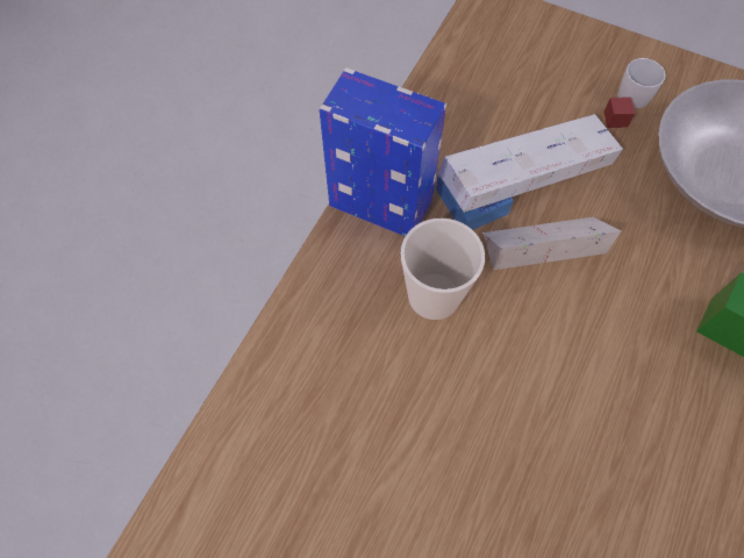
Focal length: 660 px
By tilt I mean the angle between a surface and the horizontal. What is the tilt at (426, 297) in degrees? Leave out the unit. 83
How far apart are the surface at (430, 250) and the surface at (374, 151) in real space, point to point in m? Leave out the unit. 0.11
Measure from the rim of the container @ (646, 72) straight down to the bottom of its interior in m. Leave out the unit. 0.03
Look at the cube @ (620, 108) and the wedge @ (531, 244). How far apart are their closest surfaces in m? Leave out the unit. 0.12
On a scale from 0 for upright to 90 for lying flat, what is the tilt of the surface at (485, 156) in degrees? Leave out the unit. 79
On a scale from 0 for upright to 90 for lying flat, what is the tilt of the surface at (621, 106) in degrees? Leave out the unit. 90
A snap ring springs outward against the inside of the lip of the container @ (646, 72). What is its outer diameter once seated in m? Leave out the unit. 0.04
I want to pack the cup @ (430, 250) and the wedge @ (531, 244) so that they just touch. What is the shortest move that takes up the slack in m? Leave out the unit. 0.04
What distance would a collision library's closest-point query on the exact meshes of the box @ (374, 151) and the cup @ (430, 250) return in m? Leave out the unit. 0.03
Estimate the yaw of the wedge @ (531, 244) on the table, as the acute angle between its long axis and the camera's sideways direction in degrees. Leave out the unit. 9
